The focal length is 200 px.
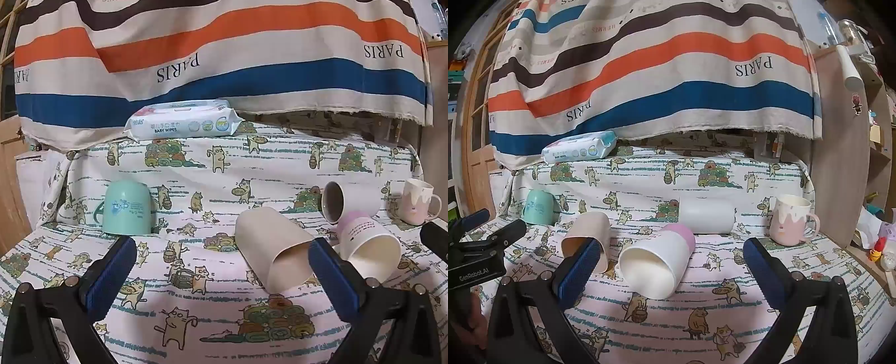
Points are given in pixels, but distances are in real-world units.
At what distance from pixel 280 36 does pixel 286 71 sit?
0.081 metres

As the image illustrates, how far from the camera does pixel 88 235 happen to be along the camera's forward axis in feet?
0.995

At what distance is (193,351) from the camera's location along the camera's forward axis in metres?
0.134

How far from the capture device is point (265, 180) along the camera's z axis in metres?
0.395

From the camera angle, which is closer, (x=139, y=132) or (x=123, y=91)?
(x=139, y=132)

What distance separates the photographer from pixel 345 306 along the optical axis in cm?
5.9

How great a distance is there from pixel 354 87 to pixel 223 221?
383 millimetres

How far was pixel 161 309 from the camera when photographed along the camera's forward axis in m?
0.179

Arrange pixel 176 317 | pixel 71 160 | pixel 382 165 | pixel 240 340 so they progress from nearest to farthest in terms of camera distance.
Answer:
pixel 240 340
pixel 176 317
pixel 71 160
pixel 382 165

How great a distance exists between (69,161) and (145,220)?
7.93 inches

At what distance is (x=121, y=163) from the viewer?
35.0cm

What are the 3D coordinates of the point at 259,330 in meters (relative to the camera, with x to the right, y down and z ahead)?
(0.035, 0.145, 0.158)

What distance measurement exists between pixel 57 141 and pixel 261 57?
458 millimetres

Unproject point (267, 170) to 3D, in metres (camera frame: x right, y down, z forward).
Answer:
(0.083, -0.021, 0.385)

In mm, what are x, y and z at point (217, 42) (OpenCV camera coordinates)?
(-13, -295, 359)

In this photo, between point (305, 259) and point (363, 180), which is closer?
point (305, 259)

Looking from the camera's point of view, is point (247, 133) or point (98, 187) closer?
point (98, 187)

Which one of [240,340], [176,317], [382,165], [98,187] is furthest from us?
[382,165]

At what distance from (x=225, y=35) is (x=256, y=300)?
46.9 centimetres

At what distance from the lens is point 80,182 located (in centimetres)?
34.8

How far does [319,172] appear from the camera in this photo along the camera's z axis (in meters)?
0.394

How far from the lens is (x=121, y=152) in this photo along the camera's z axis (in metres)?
0.346

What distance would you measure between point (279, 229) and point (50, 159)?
470 millimetres
